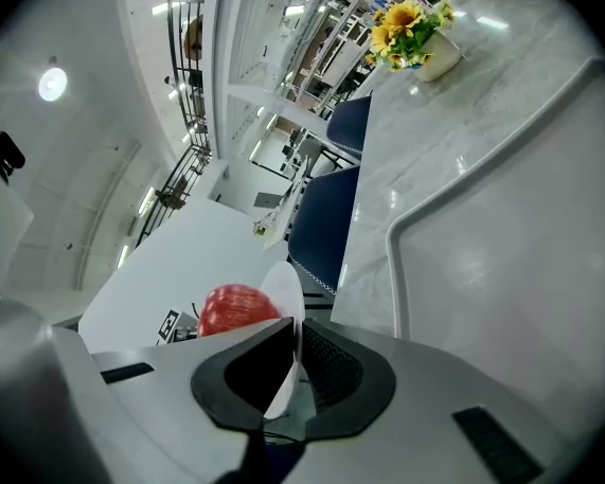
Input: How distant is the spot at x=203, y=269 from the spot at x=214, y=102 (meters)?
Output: Around 2.96 m
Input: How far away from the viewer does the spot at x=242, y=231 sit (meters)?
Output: Around 2.42 m
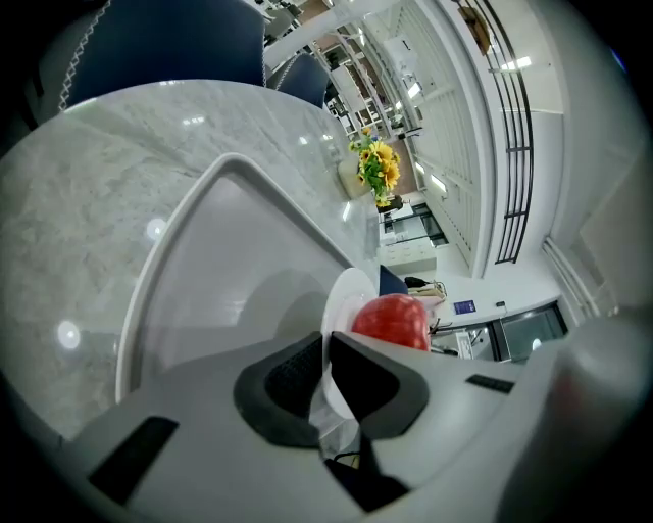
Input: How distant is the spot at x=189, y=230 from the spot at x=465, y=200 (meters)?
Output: Around 4.14 m
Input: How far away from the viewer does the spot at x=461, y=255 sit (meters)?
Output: Around 3.23 m
